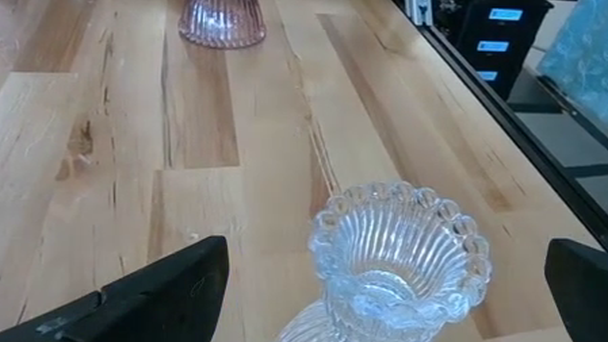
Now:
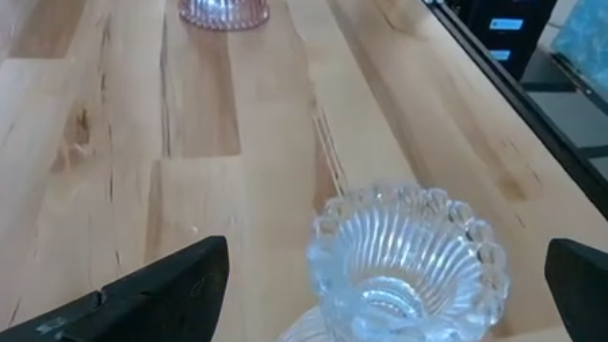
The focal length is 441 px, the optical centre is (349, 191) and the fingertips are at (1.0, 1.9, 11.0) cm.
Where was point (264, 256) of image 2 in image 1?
[262, 261]
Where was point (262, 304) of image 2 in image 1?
[260, 307]
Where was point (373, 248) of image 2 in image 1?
[368, 242]
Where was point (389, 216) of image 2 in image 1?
[383, 213]
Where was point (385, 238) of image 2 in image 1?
[379, 233]
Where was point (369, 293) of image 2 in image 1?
[365, 282]
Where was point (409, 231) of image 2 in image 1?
[402, 227]
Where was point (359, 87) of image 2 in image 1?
[352, 103]
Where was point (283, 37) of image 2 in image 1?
[279, 55]
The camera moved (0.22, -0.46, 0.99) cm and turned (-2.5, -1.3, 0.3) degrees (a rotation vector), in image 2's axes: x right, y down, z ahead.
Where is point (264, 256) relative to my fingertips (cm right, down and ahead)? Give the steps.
Same point in image 1: (262, 261)
Lens distortion: small
Without the rotation = (262, 261) rotated by (2.5, 1.3, -0.3) degrees = (273, 242)
Parallax in y = 242 - 256 = -14 px
Pixels from centre = 242 - 191 = 51 px
Depth = (focal length · move down - pixels from centre · move ahead) / parallax = (441 · (-0.46) - 51 · 0.99) / (-14) = (-202.86 - 50.49) / (-14) = -253.35 / (-14) = 18.1 cm
Right of the camera = (x - centre x) · depth / focal length = (264 - 349) · 18.1 / 441 = -3.5 cm
Down from the camera = (y - centre y) · depth / focal length = (256 - 191) · 18.1 / 441 = 2.7 cm
From the fingertips = (right, down, depth) - fingertips = (-3.5, 2.7, 18.1) - (1.0, 1.9, 11.0) = (-4.5, 0.8, 7.1) cm
Would the fingertips close on that exact spot? no
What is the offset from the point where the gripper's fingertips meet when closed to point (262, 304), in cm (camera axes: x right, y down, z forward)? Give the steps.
Same point in image 1: (260, 307)
Lens distortion: small
Without the rotation = (260, 307) rotated by (2.5, 1.3, -0.3) degrees = (272, 287)
Parallax in y = 287 - 304 = -17 px
Pixels from centre = 287 - 191 = 96 px
Depth = (focal length · move down - pixels from centre · move ahead) / parallax = (441 · (-0.46) - 96 · 0.99) / (-17) = (-202.86 - 95.04) / (-17) = -297.9 / (-17) = 17.5 cm
Right of the camera = (x - centre x) · depth / focal length = (262 - 349) · 17.5 / 441 = -3.5 cm
Down from the camera = (y - centre y) · depth / focal length = (304 - 191) · 17.5 / 441 = 4.5 cm
From the fingertips = (right, down, depth) - fingertips = (-3.5, 4.5, 17.5) - (1.0, 1.9, 11.0) = (-4.5, 2.6, 6.5) cm
Would the fingertips close on that exact spot? no
